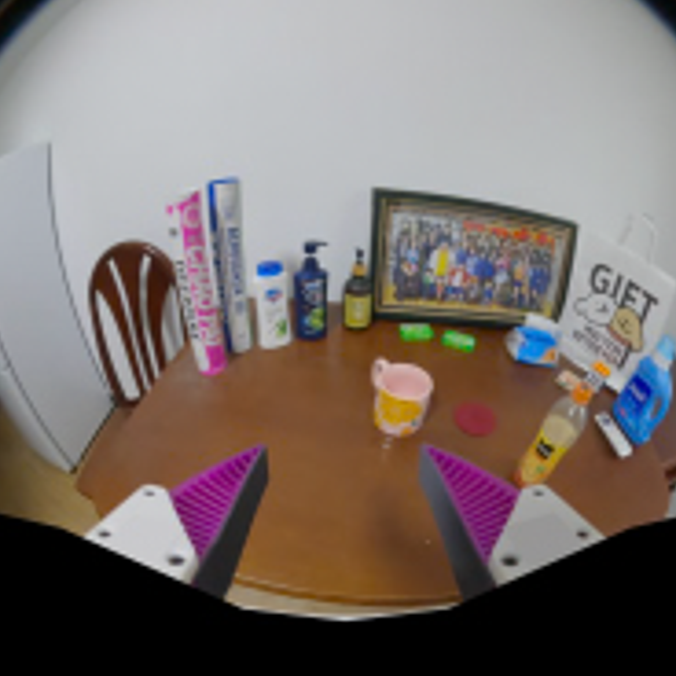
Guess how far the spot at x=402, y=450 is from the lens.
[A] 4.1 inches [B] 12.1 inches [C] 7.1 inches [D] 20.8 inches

D

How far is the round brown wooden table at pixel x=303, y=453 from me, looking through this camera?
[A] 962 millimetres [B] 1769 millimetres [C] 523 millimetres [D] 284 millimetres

C

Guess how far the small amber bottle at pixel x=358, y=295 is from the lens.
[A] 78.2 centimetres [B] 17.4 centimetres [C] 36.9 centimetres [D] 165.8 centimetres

A

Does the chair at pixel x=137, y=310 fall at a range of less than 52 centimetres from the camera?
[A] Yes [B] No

B

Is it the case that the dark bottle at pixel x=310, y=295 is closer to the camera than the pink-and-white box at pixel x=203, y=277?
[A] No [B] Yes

A

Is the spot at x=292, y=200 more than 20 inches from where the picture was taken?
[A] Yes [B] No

A

